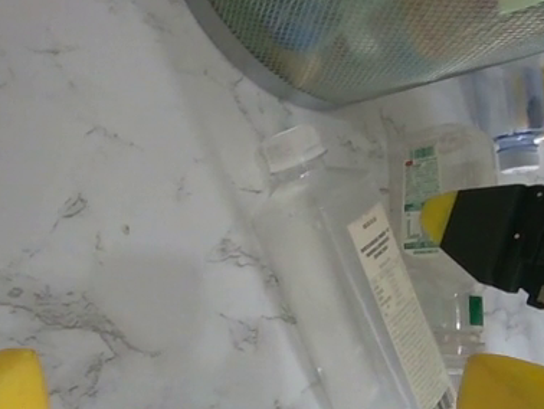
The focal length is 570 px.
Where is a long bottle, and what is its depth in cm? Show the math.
Location: (324, 229)
Endpoints: (300, 331), (412, 288)
Size in the image = √((412 − 300)² + (331 − 288)²) = 120 px
Physical size ≈ 6.5 cm
Depth = focal length × physical size / size in the image = 570 × 6.5 / 120 = 30.9 cm
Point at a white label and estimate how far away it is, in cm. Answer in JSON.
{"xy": [372, 235], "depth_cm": 28.9}
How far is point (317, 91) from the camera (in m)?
0.329
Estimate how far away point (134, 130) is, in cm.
27.4
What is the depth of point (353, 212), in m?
0.291
